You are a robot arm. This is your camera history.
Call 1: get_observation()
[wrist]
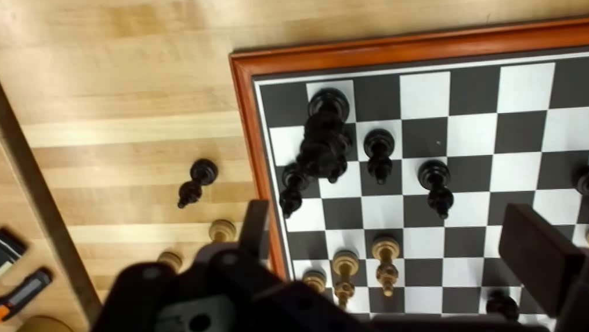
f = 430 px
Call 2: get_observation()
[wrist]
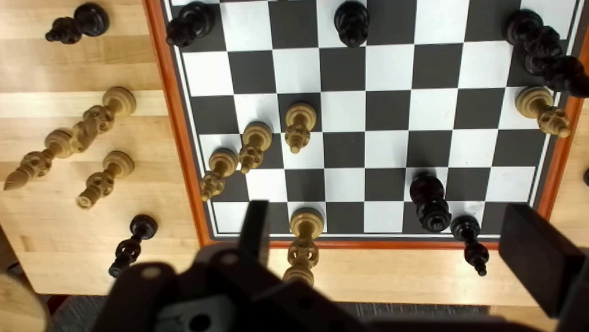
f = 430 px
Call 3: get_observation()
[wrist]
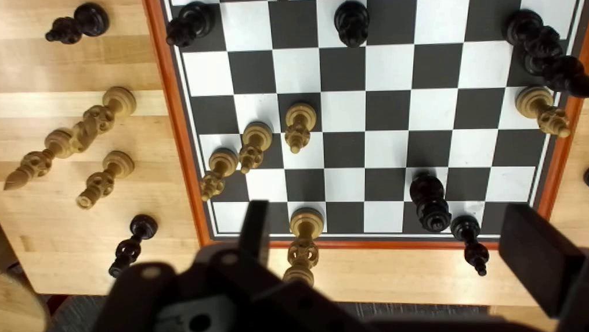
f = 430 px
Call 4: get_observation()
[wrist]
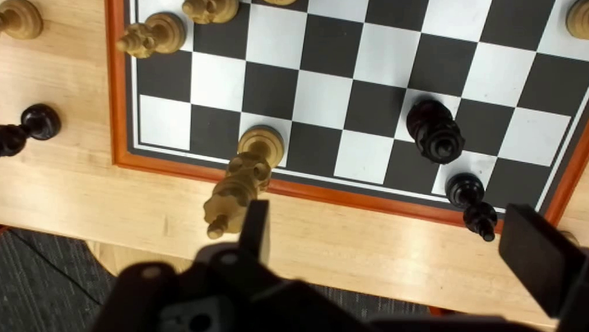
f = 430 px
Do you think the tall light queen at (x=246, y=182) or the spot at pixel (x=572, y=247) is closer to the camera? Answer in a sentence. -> Measured from the camera, the closer of the tall light queen at (x=246, y=182) and the spot at pixel (x=572, y=247) is the spot at pixel (x=572, y=247).
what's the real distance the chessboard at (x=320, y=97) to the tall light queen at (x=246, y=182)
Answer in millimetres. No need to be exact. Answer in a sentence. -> The distance of the chessboard at (x=320, y=97) from the tall light queen at (x=246, y=182) is about 98 millimeters.
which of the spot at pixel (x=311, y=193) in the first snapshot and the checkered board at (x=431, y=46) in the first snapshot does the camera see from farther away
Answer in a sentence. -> Measured from the camera, the farther of the spot at pixel (x=311, y=193) in the first snapshot and the checkered board at (x=431, y=46) in the first snapshot is the spot at pixel (x=311, y=193) in the first snapshot.
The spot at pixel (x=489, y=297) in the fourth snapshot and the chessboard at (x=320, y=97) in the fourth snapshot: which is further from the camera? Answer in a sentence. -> Seen from the camera, of the spot at pixel (x=489, y=297) in the fourth snapshot and the chessboard at (x=320, y=97) in the fourth snapshot the further one is the spot at pixel (x=489, y=297) in the fourth snapshot.
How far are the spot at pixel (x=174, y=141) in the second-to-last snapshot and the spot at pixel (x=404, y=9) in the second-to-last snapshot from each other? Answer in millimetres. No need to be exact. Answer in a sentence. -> The spot at pixel (x=174, y=141) in the second-to-last snapshot and the spot at pixel (x=404, y=9) in the second-to-last snapshot sit about 249 millimeters from each other.
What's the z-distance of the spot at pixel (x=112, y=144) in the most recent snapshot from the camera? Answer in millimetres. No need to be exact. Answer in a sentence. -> The depth at the spot at pixel (x=112, y=144) in the most recent snapshot is 363 millimeters.
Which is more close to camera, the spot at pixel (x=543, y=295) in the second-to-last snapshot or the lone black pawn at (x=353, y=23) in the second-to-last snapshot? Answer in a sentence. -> Looking at the spot at pixel (x=543, y=295) in the second-to-last snapshot and the lone black pawn at (x=353, y=23) in the second-to-last snapshot, what sits nearer the lens is the spot at pixel (x=543, y=295) in the second-to-last snapshot.
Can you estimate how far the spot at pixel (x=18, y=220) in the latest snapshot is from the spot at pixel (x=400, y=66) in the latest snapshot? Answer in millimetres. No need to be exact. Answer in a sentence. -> A straight line from the spot at pixel (x=400, y=66) in the latest snapshot to the spot at pixel (x=18, y=220) in the latest snapshot would be 392 millimeters long.
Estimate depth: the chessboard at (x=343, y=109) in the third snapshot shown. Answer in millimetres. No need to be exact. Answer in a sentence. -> The distance between the lens and the chessboard at (x=343, y=109) in the third snapshot shown is 389 millimeters.
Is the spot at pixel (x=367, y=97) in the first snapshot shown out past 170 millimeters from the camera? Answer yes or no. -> yes
